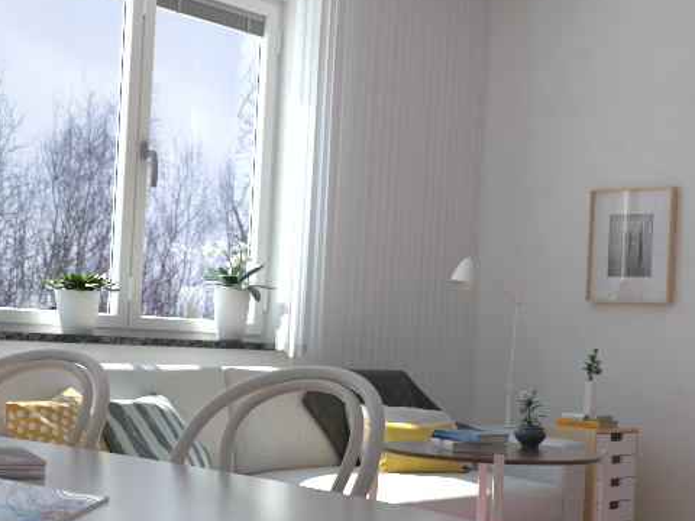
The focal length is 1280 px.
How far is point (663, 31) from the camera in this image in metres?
5.81

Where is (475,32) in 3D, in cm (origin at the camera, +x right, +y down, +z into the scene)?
(63, -111, 628)

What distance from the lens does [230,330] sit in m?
5.33

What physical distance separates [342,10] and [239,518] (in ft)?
14.8

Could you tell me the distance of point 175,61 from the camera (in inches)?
212

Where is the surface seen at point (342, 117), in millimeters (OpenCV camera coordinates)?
(-19, -614, 5595)

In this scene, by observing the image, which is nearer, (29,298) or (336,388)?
(336,388)

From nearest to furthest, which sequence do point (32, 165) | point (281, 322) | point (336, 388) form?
point (336, 388) < point (32, 165) < point (281, 322)

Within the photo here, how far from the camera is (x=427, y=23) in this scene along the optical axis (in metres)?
6.06

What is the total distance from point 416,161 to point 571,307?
101 cm

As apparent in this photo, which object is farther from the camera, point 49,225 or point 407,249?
point 407,249

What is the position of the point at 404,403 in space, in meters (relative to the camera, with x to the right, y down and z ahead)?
(0.24, 0.61, 5.44)

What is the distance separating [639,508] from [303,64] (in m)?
2.46

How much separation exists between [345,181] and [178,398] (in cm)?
149

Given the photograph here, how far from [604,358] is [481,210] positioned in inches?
40.9

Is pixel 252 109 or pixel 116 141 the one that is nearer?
pixel 116 141

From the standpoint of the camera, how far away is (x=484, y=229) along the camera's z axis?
21.1ft

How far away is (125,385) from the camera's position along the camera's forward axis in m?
4.41

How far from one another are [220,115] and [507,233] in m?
1.61

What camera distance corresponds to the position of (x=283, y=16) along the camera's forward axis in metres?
5.77

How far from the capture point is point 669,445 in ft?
18.4

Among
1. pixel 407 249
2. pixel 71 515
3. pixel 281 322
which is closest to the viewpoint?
pixel 71 515

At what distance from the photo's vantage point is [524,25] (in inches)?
250
